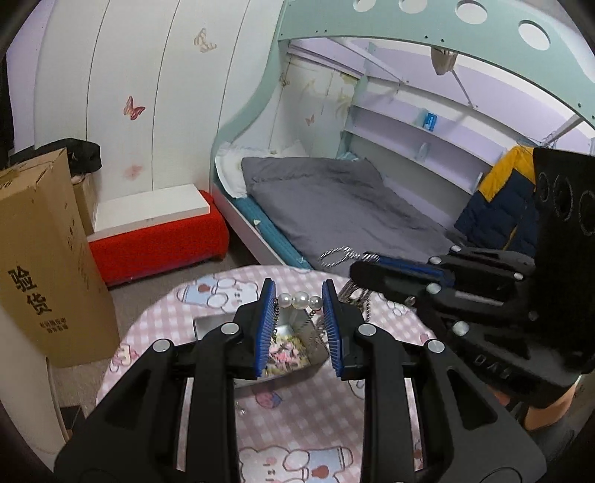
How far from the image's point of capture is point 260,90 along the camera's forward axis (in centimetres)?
120.4

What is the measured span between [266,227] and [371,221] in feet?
1.70

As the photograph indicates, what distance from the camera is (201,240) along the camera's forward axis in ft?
3.75

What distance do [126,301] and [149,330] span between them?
0.97 m

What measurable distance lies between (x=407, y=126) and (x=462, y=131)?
0.43m

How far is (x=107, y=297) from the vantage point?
78.1 centimetres

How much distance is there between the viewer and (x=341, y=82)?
1.53 m

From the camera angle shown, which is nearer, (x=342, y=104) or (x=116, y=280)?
(x=116, y=280)

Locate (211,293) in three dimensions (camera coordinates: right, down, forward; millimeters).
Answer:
(-141, 103, 340)

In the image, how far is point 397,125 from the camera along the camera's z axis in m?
1.51

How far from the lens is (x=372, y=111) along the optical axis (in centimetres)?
165.0

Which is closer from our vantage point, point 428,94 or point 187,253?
point 187,253

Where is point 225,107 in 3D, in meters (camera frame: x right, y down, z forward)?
(-0.427, -0.705, 1.160)

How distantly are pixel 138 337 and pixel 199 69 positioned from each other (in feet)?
4.09

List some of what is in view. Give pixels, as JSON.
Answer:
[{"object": "short pearl strand", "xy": [300, 300]}]

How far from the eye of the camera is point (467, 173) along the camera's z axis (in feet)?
3.91

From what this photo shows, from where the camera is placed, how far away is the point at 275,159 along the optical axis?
129.6 centimetres

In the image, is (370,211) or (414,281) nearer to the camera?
(414,281)
